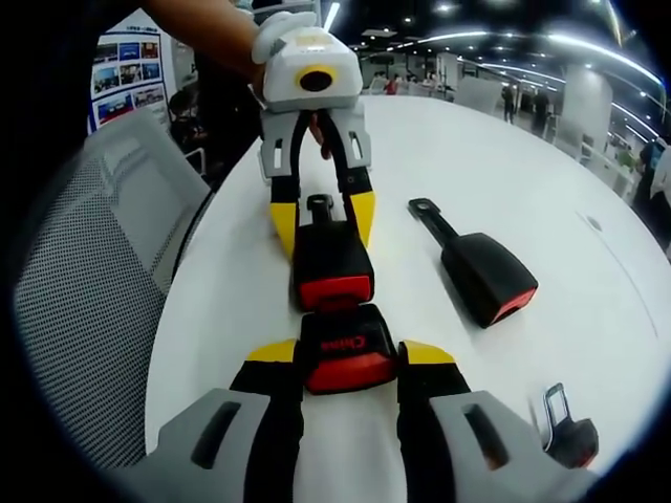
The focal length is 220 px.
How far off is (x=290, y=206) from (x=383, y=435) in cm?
17.2

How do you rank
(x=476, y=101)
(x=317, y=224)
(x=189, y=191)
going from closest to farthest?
(x=317, y=224), (x=189, y=191), (x=476, y=101)

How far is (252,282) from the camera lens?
17.6 cm

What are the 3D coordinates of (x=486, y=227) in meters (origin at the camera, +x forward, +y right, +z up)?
(0.211, 0.161, 0.023)

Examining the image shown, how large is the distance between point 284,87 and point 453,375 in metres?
0.189

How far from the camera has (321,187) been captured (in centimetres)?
29.1

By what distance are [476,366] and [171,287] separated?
0.270 meters

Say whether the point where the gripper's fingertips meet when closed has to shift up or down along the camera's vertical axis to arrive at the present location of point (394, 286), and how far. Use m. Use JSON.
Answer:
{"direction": "up", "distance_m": 0.033}

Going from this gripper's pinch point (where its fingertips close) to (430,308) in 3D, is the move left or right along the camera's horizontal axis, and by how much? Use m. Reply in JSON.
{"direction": "right", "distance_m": 0.059}

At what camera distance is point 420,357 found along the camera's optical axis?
87 mm

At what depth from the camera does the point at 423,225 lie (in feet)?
0.716

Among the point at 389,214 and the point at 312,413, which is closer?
the point at 312,413

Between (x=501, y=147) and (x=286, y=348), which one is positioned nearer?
(x=286, y=348)

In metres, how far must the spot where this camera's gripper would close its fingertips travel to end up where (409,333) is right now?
0.041

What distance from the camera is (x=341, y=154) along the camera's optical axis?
0.587ft

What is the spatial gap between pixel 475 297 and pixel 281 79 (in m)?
0.201

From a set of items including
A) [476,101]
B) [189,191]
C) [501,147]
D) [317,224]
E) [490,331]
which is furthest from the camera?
[476,101]

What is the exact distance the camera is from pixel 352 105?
0.159 metres

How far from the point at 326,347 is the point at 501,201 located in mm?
299

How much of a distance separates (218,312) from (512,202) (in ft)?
1.244

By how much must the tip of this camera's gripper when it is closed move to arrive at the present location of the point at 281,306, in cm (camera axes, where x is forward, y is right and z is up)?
(3.2, -5.0, 1.8)

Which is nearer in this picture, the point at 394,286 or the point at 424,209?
the point at 394,286

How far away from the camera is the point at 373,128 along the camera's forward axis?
1.764ft

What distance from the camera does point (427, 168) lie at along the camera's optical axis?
12.95 inches

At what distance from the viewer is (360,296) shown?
14.0 centimetres

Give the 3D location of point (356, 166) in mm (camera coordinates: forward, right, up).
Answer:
(178, 12, 69)

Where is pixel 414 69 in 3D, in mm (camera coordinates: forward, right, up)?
(3910, 1744, 4374)
